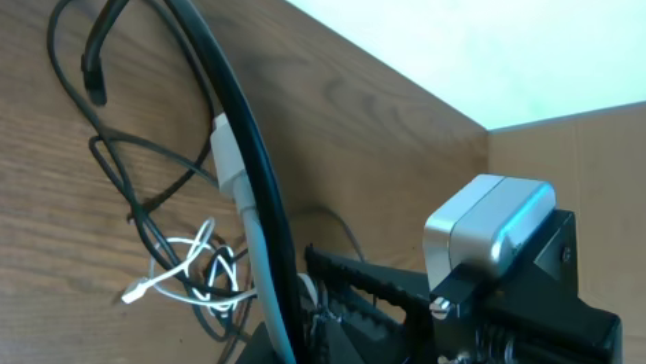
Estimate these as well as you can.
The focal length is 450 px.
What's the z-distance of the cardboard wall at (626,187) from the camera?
85.3 centimetres, roughly.
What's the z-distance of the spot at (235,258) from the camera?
44.6 centimetres, roughly.
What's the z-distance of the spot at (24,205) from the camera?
30.9 centimetres, roughly.
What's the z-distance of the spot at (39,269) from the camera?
31.1 centimetres, roughly.
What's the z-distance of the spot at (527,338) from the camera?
12.2 centimetres, roughly.
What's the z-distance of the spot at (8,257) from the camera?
29.8 centimetres, roughly.
